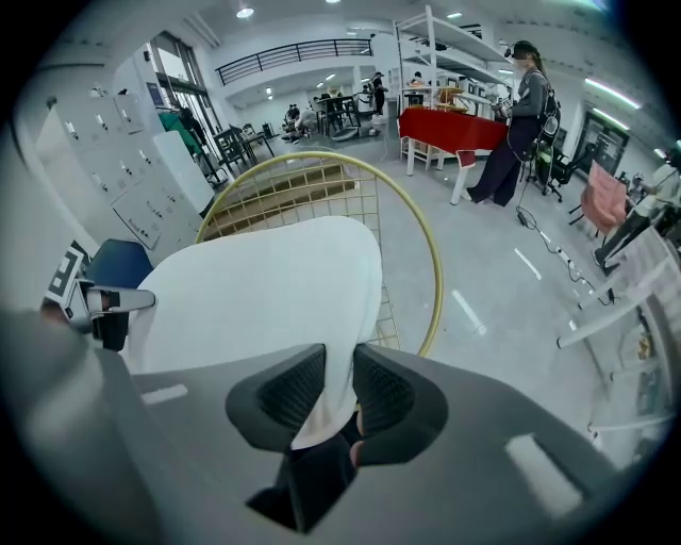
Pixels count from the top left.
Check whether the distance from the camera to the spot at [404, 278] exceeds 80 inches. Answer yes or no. no
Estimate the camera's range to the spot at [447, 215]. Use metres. Estimated at 1.161 metres.
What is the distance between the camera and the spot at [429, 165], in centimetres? It's 170.1 centimetres away.
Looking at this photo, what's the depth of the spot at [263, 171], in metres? The spot at [263, 171] sits about 1.798 metres away.
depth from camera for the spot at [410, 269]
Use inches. Close to 36.3 inches.
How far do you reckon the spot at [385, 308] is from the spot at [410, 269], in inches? Around 11.5 inches, point to point.
